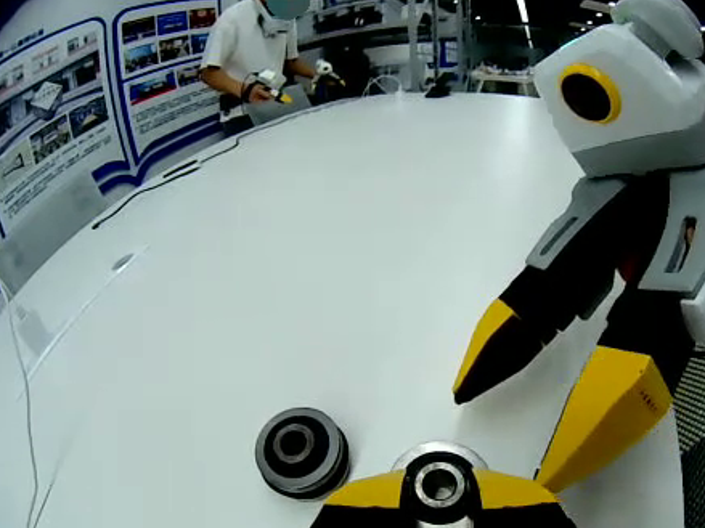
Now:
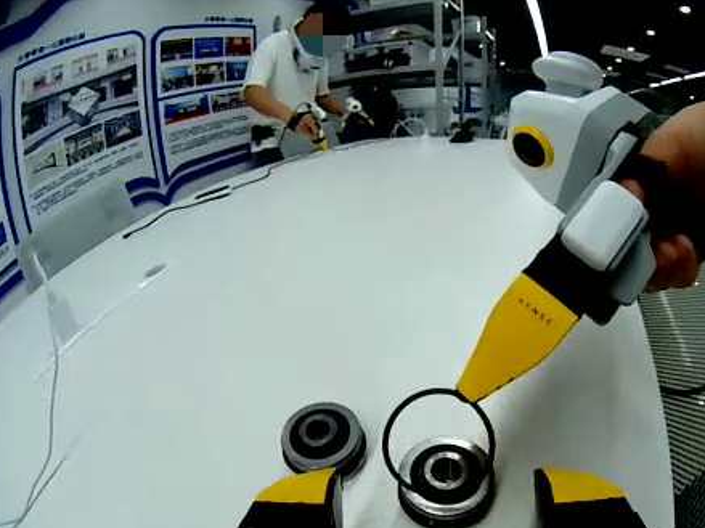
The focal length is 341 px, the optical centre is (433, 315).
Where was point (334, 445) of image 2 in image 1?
[313, 460]
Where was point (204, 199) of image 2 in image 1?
[172, 177]
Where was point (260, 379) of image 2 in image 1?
[231, 378]
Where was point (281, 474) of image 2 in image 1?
[262, 489]
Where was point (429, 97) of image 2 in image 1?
[403, 53]
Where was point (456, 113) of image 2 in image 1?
[431, 68]
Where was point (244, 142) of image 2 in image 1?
[213, 112]
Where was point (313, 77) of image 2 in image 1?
[281, 41]
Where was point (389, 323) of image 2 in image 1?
[366, 302]
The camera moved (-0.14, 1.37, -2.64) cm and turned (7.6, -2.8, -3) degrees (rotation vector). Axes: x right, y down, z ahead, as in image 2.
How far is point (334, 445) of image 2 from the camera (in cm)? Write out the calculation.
In image 1: (313, 460)
Lens distortion: too large to triangulate
Depth by eye ~ 14.8 cm
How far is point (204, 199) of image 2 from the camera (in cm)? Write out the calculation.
In image 1: (172, 177)
Lens distortion: too large to triangulate
Depth by eye ~ 72.6 cm
